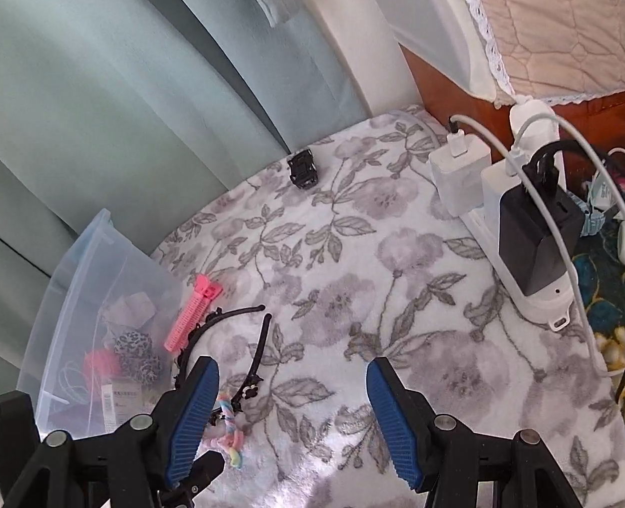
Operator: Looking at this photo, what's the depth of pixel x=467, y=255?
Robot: Approx. 232 millimetres
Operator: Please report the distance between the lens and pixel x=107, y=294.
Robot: Approx. 288 millimetres
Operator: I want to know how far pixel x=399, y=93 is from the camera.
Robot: Approx. 396 millimetres
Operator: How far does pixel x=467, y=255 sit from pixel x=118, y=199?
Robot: Approx. 479 millimetres
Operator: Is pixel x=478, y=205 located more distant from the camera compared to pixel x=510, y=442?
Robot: Yes
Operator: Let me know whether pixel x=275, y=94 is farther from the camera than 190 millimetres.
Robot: Yes
